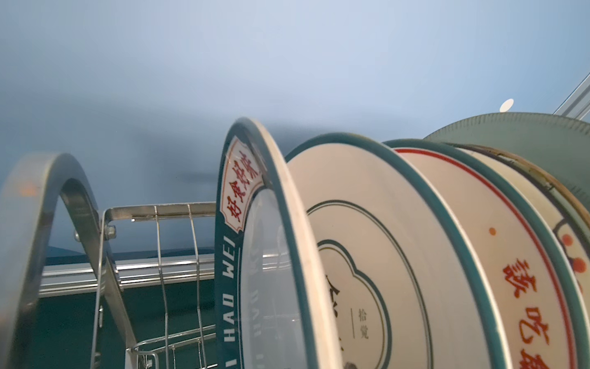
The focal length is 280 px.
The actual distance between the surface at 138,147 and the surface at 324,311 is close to 34.4 cm.
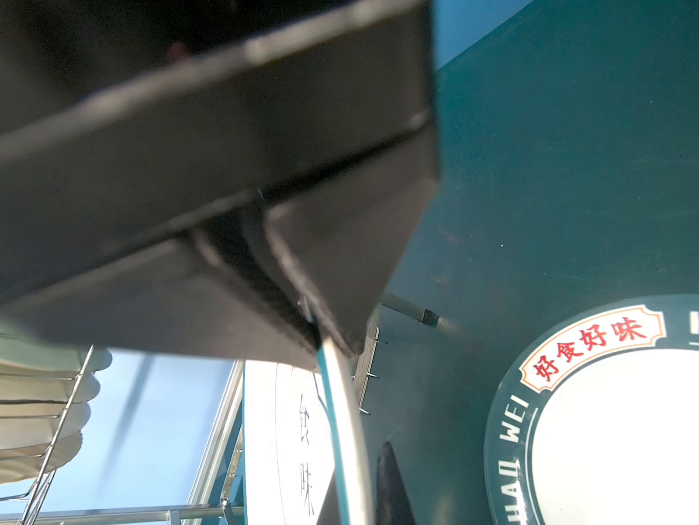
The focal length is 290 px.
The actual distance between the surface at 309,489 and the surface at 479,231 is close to 27.6 cm.
